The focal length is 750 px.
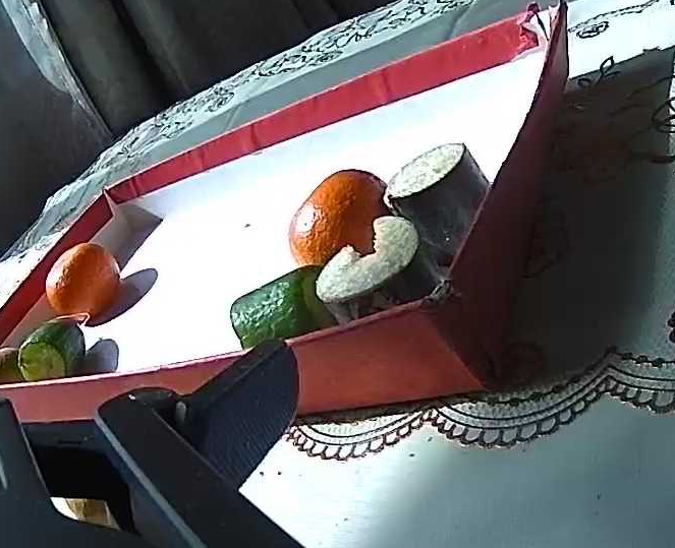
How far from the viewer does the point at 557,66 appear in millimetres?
284

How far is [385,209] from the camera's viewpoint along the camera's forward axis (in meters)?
0.262

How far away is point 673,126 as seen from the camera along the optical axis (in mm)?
251

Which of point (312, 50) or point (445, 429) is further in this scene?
point (312, 50)

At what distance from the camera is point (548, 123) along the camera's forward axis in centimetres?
26.3

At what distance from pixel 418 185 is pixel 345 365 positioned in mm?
68

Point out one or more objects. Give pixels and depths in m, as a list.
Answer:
- tray (375, 371): 0.210 m

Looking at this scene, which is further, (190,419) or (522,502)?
(522,502)

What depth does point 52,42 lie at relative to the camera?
829mm

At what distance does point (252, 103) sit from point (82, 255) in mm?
237

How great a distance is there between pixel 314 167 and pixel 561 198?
17.1 cm

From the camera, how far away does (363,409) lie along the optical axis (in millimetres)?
230

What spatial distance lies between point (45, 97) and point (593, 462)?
0.881m

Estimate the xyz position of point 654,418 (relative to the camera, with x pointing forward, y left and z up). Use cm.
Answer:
(16.4, -7.1, -3.5)

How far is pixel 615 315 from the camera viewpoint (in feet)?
0.649

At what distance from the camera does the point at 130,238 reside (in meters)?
0.490

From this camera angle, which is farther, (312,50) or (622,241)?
(312,50)

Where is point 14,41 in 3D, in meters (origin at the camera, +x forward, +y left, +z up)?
(0.871, 0.419, 0.271)
